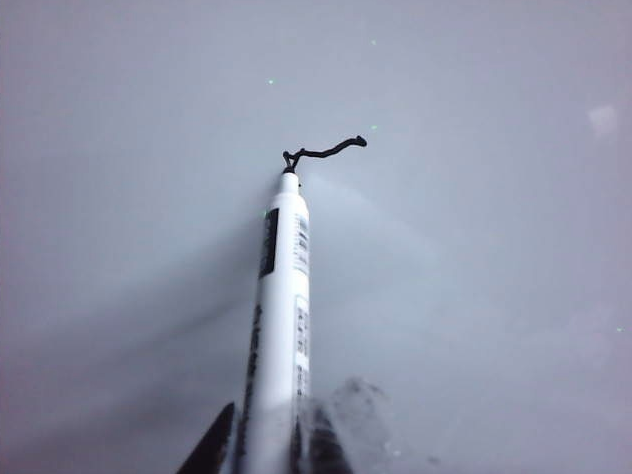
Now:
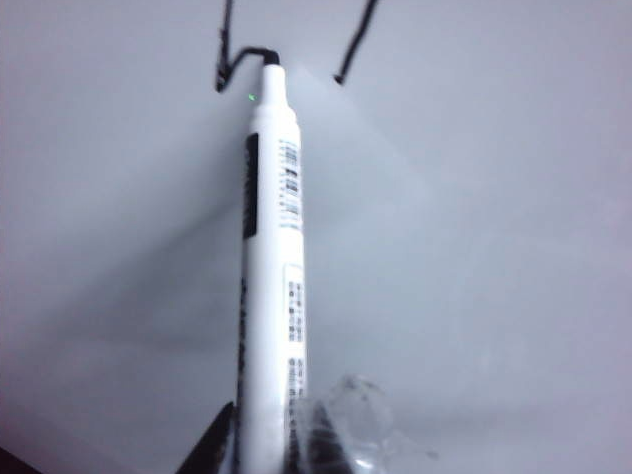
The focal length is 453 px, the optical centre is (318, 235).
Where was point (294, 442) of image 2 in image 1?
moved
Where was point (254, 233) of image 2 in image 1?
moved
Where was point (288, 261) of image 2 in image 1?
moved
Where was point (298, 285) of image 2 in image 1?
moved
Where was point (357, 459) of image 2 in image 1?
moved
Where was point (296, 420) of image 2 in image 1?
moved
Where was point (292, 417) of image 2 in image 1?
moved
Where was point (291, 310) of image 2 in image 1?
moved
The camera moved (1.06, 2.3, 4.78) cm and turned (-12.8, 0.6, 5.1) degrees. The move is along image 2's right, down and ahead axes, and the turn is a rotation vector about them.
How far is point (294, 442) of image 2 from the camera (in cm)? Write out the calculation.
Match in image 1: it moved, so can't triangulate
Depth ≈ 8.9 cm
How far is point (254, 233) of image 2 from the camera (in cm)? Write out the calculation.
Match in image 1: it moved, so can't triangulate
Depth ≈ 10.3 cm
